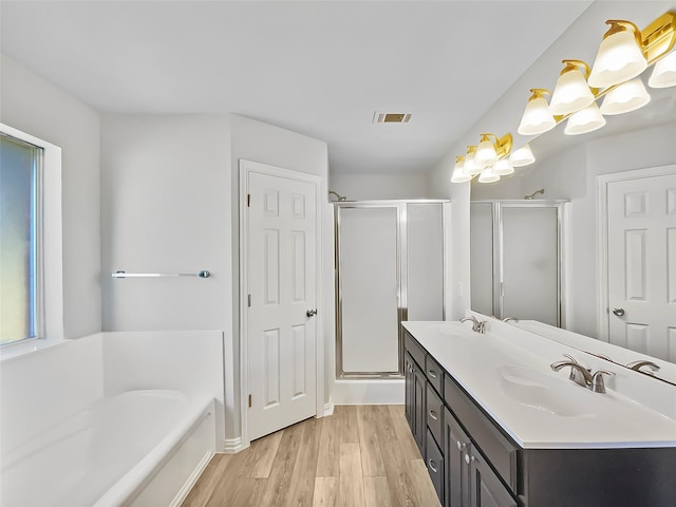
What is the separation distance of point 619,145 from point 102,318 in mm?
3033

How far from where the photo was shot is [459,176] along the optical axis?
2465 mm

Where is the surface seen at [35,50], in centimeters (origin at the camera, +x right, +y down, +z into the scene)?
(-148, -100, 167)

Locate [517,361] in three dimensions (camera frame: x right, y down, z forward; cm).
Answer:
(88, 53, 168)

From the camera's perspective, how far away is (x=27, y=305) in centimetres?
199

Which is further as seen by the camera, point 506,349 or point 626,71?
point 506,349

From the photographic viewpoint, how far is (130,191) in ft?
7.90

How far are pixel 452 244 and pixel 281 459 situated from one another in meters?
2.25

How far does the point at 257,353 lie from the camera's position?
253 cm

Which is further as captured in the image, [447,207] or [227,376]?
[447,207]

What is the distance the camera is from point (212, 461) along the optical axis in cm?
227

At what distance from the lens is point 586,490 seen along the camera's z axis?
93 centimetres

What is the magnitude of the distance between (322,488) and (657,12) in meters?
2.58

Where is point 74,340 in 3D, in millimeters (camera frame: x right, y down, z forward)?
(-1652, 546, 2141)

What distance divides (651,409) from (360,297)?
2.33 meters

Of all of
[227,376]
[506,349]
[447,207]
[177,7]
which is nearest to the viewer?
[177,7]

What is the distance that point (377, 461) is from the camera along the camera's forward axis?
7.44ft

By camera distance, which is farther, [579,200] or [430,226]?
[430,226]

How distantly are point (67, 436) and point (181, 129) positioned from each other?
6.54 ft

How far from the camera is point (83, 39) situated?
1.59m

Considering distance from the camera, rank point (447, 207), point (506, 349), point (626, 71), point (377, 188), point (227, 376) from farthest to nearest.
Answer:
point (377, 188) > point (447, 207) > point (227, 376) > point (506, 349) > point (626, 71)

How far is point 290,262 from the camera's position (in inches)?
108

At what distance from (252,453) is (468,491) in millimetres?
1586
